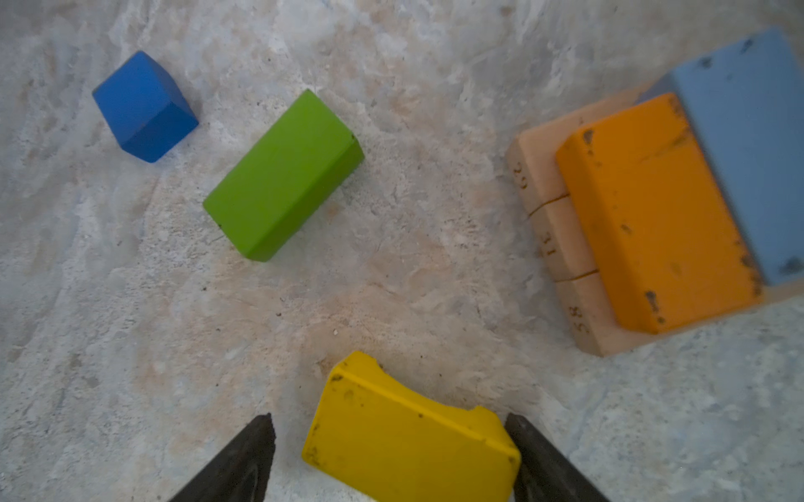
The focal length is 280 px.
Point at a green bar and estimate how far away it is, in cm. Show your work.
Location: (305, 155)
Edges: (228, 237), (339, 120)
Span in the image = √((339 - 228)² + (237 - 120)²) = 161 px
True span ≈ 6.0 cm
Depth = focal length · true span / span in the image = 280 · 6.0 / 161 = 10.4 cm
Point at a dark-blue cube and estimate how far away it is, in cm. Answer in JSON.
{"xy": [140, 101], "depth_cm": 12.0}
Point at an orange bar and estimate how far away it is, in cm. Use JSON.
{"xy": [674, 262], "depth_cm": 7.7}
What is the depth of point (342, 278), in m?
0.118
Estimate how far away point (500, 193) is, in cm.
11.1
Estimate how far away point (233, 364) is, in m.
0.121
